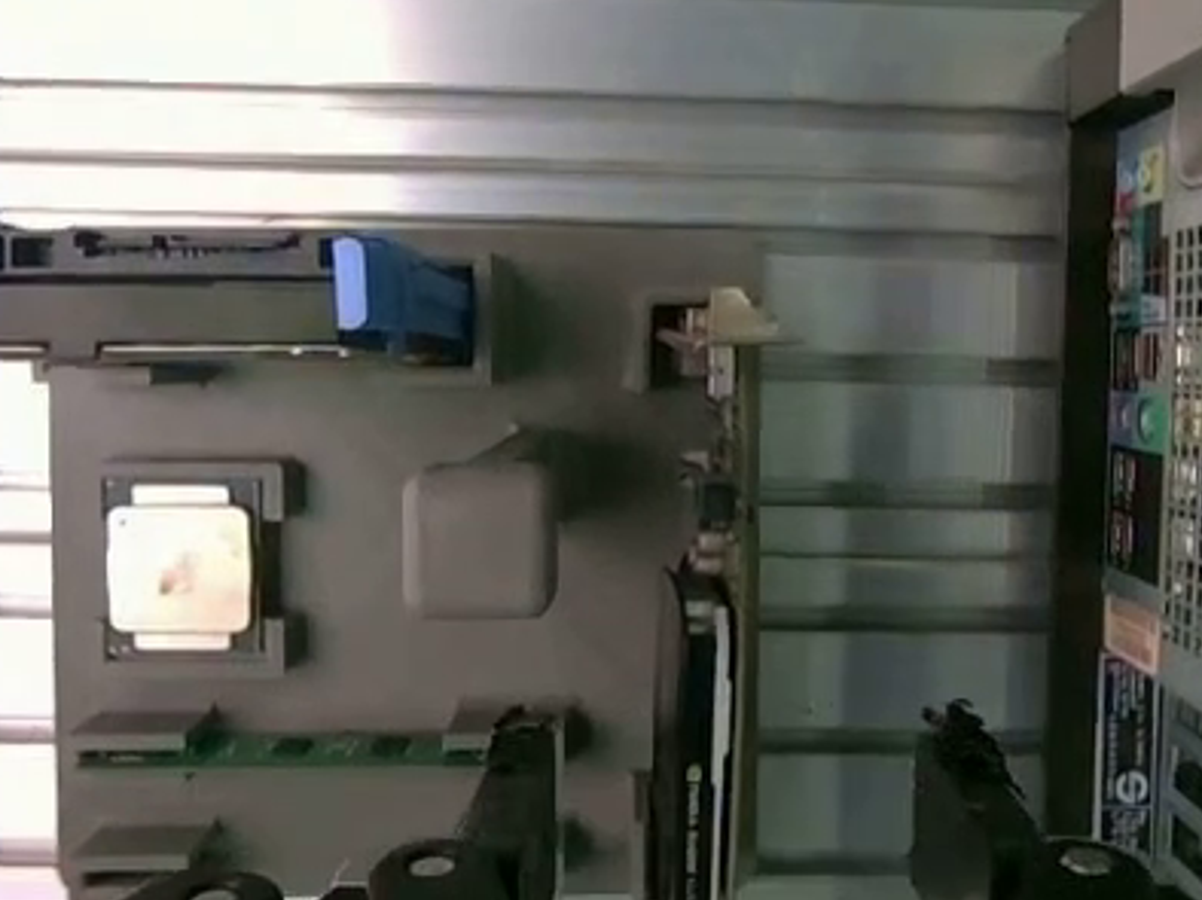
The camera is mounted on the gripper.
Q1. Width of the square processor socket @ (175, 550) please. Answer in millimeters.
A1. Probably around 42 millimeters.

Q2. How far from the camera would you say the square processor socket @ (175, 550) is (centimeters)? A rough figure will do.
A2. That's 35 centimeters.

